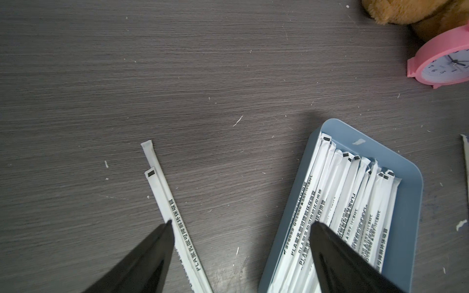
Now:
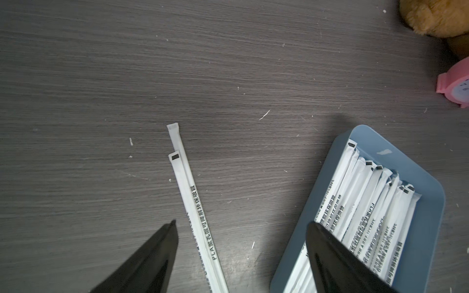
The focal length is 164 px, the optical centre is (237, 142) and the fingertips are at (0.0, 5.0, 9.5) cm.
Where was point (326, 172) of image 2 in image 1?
[304, 168]
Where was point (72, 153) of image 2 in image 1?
[48, 183]
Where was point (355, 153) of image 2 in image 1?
[331, 147]
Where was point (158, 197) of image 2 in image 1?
[137, 215]
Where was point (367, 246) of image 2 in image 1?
[352, 237]
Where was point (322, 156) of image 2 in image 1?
[299, 153]
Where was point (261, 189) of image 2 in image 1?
[241, 194]
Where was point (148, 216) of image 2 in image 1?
[129, 236]
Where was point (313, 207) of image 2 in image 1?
[294, 205]
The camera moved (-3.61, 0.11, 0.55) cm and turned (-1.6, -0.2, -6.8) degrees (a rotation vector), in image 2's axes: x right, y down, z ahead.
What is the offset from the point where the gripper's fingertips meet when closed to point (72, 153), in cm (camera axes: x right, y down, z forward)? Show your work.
In image 1: (48, 183)
Lens distortion: small
Corrected for the turn = (48, 183) rotated by (1.6, 0.2, 6.8) degrees = (47, 156)
Disparity in x = 47 − 72 = -25 px
Pixels from centre = 47 − 237 = -190 px
Depth = (focal length × move right − pixels from centre × move ahead) / disparity = (164 × (-3.61) − (-190) × 0.55) / (-25) = (-592.04 − (-104.5)) / (-25) = -487.54 / (-25) = 19.5 cm
Right of the camera = (x − centre x) × depth / focal length = (72 − 237) × 19.5 / 164 = -19.6 cm
Down from the camera = (y − centre y) × depth / focal length = (153 − 142) × 19.5 / 164 = 1.3 cm
From the fingertips = (right, down, depth) − fingertips = (-19.6, 1.3, 19.5) − (0.0, 5.0, 9.5) = (-19.6, -3.7, 10.0) cm
If I closed now, would that point be between the fingertips? no
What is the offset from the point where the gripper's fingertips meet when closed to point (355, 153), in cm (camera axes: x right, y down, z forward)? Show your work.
In image 1: (331, 147)
Lens distortion: small
Corrected for the turn = (331, 147) rotated by (1.6, 0.2, 6.8) degrees = (331, 154)
Disparity in x = 331 − 355 = -24 px
Pixels from centre = 331 − 237 = 94 px
Depth = (focal length × move right − pixels from centre × move ahead) / disparity = (164 × (-3.61) − 94 × 0.55) / (-24) = (-592.04 − 51.7) / (-24) = -643.74 / (-24) = 26.8 cm
Right of the camera = (x − centre x) × depth / focal length = (355 − 237) × 26.8 / 164 = 19.3 cm
Down from the camera = (y − centre y) × depth / focal length = (153 − 142) × 26.8 / 164 = 1.8 cm
From the fingertips = (right, down, depth) − fingertips = (19.3, 1.8, 26.8) − (0.0, 5.0, 9.5) = (19.3, -3.2, 17.3) cm
If I closed now, would that point be between the fingertips? no
